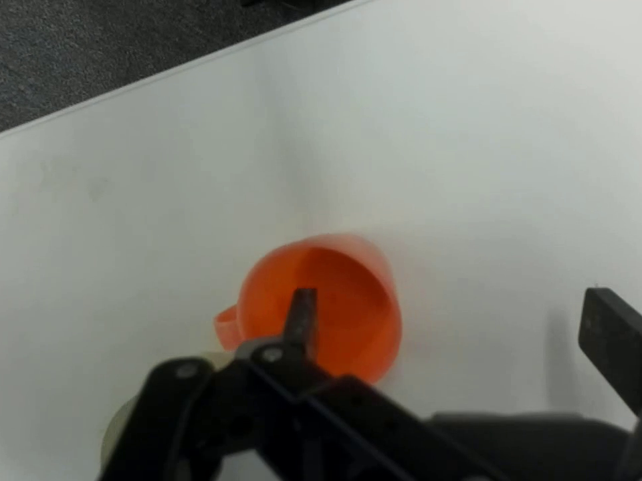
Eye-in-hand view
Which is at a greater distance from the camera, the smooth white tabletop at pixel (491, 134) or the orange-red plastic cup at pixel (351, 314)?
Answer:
orange-red plastic cup
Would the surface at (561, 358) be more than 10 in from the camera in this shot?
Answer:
No.
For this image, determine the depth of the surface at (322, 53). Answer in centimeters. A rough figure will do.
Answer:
18
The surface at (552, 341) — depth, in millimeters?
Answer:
189
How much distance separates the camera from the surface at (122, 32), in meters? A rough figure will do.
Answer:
1.03
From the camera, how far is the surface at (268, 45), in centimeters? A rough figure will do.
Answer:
19
